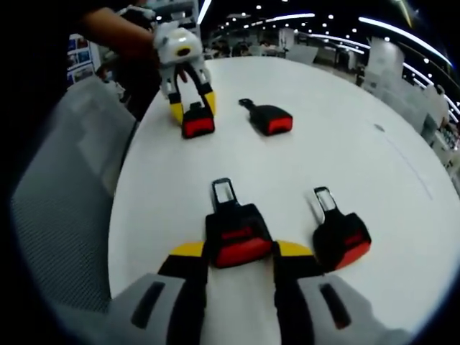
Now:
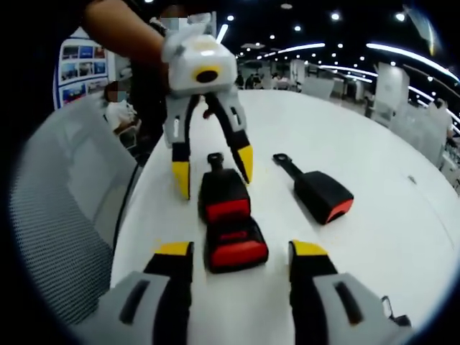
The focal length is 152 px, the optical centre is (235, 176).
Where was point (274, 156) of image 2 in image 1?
[240, 101]
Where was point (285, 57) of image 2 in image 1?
[273, 26]
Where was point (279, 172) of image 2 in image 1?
[242, 110]
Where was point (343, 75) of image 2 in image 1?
[335, 45]
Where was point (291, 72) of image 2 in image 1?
[279, 40]
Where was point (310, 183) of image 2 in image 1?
[260, 111]
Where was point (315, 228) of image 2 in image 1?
[263, 139]
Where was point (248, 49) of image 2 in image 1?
[234, 19]
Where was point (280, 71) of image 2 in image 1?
[268, 39]
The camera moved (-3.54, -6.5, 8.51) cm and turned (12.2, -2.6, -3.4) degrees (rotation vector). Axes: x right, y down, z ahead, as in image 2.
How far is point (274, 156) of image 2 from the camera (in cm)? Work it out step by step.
Same point in image 1: (240, 101)
Lens distortion: too large to triangulate
Estimated depth ~ 26.6 cm
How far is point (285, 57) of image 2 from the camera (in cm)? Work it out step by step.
Same point in image 1: (273, 26)
Lens distortion: too large to triangulate
Estimated depth ~ 430.9 cm
